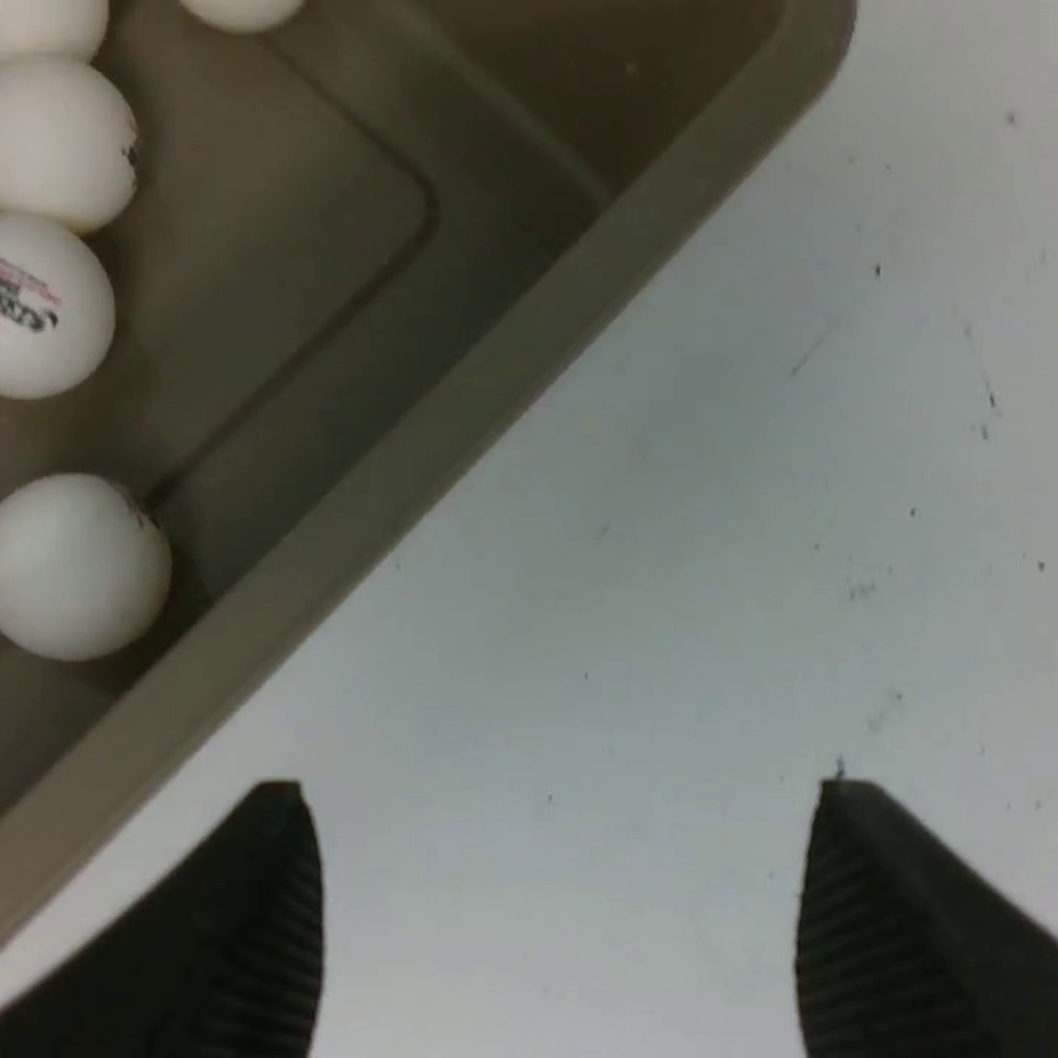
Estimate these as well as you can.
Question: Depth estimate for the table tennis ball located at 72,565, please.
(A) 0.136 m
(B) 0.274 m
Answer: (B)

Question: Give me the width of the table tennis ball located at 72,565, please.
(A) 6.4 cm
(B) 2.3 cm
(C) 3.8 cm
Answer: (C)

